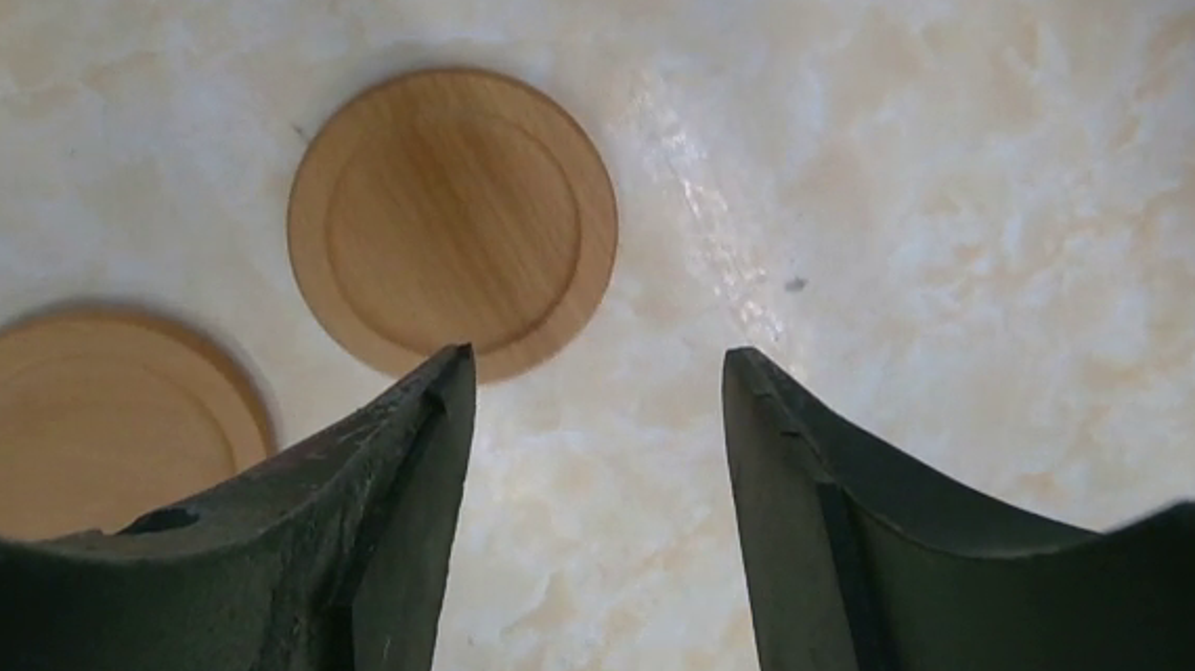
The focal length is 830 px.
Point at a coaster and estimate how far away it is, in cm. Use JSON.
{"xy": [453, 214], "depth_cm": 22.7}
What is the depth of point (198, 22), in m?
0.211
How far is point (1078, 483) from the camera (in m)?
0.286
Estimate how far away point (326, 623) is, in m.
0.070
